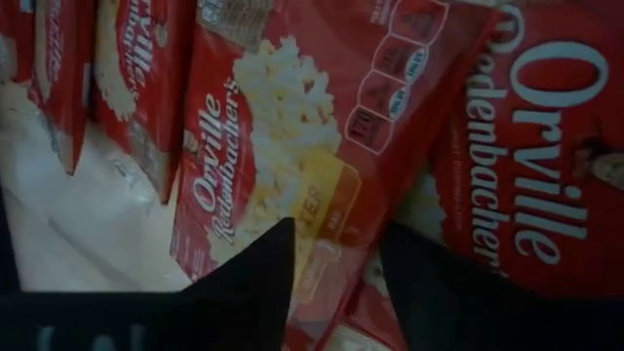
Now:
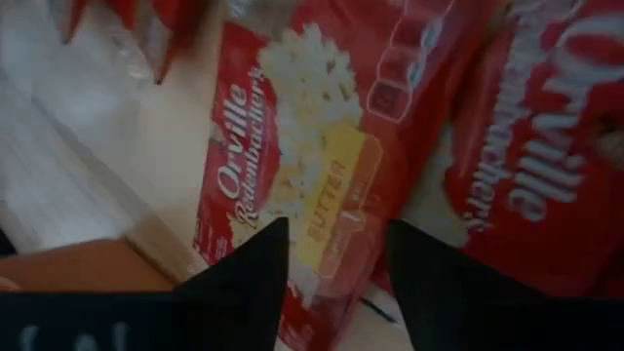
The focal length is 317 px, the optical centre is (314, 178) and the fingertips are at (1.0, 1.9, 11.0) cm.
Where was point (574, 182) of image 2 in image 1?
[581, 216]
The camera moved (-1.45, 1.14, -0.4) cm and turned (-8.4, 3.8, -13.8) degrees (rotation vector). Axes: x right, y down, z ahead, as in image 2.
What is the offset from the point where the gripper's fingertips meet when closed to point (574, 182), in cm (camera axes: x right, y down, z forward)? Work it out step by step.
Same point in image 1: (581, 216)
Lens distortion: small
Corrected for the turn = (581, 216) rotated by (8.4, -3.8, 13.8) degrees = (532, 225)
Shift in y = 225 - 182 = 43 px
Pixels from centre = 225 - 178 = 47 px
Depth = (focal length * move down - pixels from centre * move ahead) / shift = (317 * 1.14 - 47 * (-0.4)) / 43 = (361.38 - (-18.8)) / 43 = 380.18 / 43 = 8.8 cm
Right of the camera = (x - centre x) * depth / focal length = (574 - 314) * 8.8 / 317 = 7.2 cm
Down from the camera = (y - centre y) * depth / focal length = (182 - 178) * 8.8 / 317 = 0.1 cm
From the fingertips = (right, down, depth) - fingertips = (7.2, 0.1, 8.8) - (1.0, 1.9, 11.0) = (6.2, -1.8, -2.2) cm
If I closed now, would that point be between the fingertips? no
